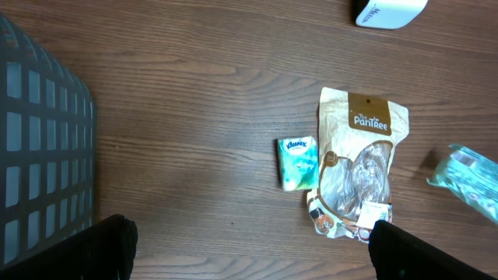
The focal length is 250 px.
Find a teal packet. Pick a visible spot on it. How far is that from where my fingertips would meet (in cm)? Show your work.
Where the fingertips would meet: pixel (248, 230), depth ≈ 9.5 cm
Teal packet: pixel (298, 148), depth ≈ 36.0 cm
Forward = object depth - fingertip depth = 36.0 - 9.5 = 26.5 cm
Right of the fingertips ≈ 6.9 cm
Down from the fingertips ≈ -2.2 cm
Distance = sqrt(forward^2 + right^2 + down^2) = sqrt(26.5^2 + 6.9^2 + (-2.2)^2) = 27.5 cm
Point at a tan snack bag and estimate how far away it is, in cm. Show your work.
Position in the image: (363, 120)
Opposite edges: (348, 236), (367, 95)
Apparent size = sqrt((367 - 348)^2 + (236 - 95)^2) = 142 px
True size ≈ 22.0 cm
Distance = focal length * true size / apparent size = 250 * 22.0 / 142 = 38.7 cm
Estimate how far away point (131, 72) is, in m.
0.36
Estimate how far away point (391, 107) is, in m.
0.41
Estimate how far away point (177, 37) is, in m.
0.37
